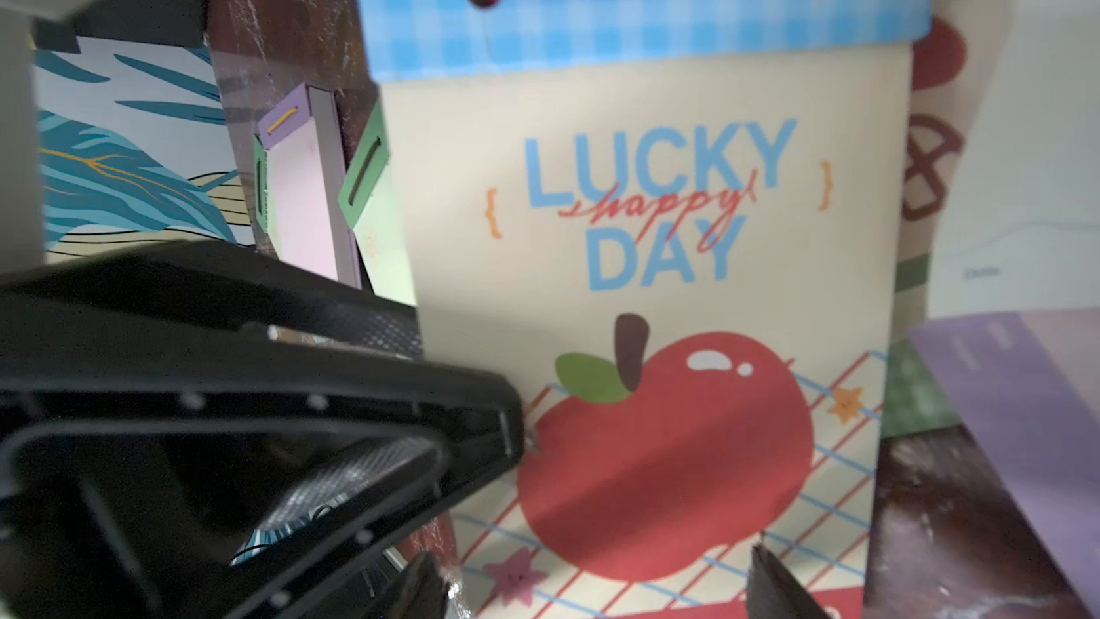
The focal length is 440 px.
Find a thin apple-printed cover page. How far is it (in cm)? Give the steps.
Position in the image: (655, 204)
Opposite edges: (418, 317), (889, 318)
Size in the image = √((889 - 418)² + (318 - 317)²) = 471 px
Physical size ≈ 9.1 cm
Depth = focal length · physical size / size in the image = 440 · 9.1 / 471 = 8.5 cm
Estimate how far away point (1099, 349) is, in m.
0.075
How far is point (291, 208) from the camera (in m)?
0.310
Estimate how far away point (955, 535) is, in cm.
9.7
